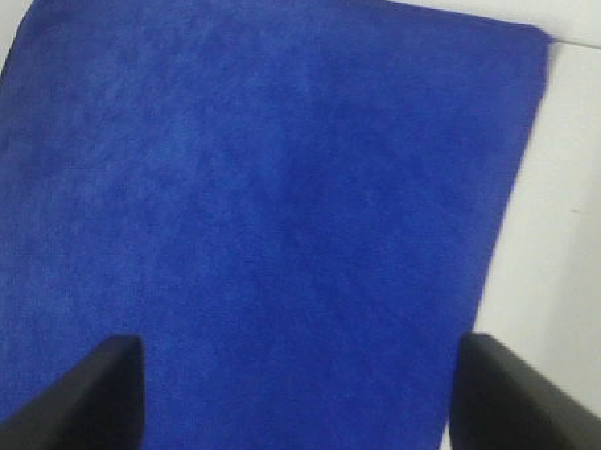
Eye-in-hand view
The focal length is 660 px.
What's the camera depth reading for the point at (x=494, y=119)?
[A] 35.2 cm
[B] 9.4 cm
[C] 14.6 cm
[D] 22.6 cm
[A] 35.2 cm
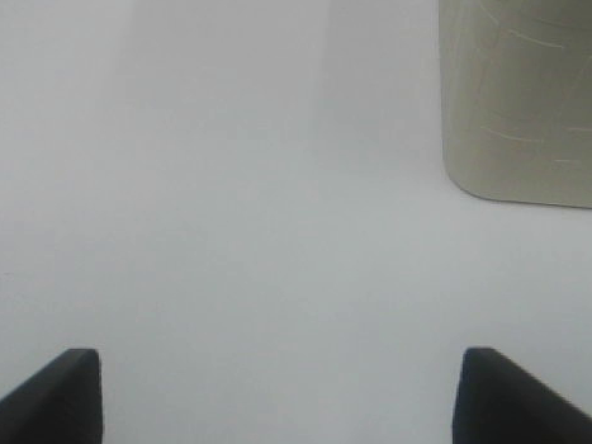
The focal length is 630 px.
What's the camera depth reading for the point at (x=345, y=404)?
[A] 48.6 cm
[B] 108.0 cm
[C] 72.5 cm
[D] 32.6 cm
[D] 32.6 cm
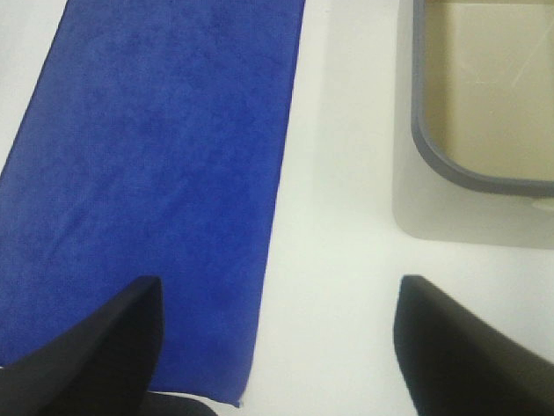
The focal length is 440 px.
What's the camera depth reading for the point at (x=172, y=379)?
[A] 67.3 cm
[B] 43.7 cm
[B] 43.7 cm
